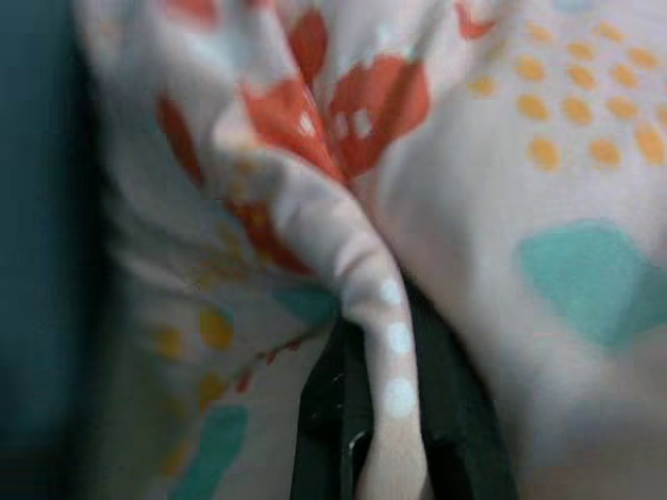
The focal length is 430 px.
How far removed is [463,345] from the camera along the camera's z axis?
69mm

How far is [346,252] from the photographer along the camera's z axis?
0.073 metres

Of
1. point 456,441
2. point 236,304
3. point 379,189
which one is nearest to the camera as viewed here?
point 456,441

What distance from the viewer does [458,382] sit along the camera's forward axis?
0.220 ft

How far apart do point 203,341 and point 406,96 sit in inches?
3.61

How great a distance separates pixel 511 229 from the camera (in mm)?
74

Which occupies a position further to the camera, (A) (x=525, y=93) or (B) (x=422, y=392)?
(A) (x=525, y=93)

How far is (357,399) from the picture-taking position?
64mm

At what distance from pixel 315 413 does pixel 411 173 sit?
48mm

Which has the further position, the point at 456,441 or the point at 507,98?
the point at 507,98

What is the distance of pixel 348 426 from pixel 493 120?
62 millimetres

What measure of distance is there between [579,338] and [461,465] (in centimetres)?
2.8

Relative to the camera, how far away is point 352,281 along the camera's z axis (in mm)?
71

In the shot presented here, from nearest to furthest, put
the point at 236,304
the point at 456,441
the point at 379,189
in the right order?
the point at 456,441 → the point at 379,189 → the point at 236,304

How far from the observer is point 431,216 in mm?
83

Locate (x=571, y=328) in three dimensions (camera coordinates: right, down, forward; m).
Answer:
(0.038, 0.013, 0.068)

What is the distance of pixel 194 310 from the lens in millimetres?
132

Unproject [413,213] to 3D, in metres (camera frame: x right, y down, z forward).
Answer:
(0.015, -0.007, 0.085)

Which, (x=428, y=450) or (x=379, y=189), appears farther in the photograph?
(x=379, y=189)

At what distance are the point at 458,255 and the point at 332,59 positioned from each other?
0.053m

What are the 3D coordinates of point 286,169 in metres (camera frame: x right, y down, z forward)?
(-0.010, -0.016, 0.083)

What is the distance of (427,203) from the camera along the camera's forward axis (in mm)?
84
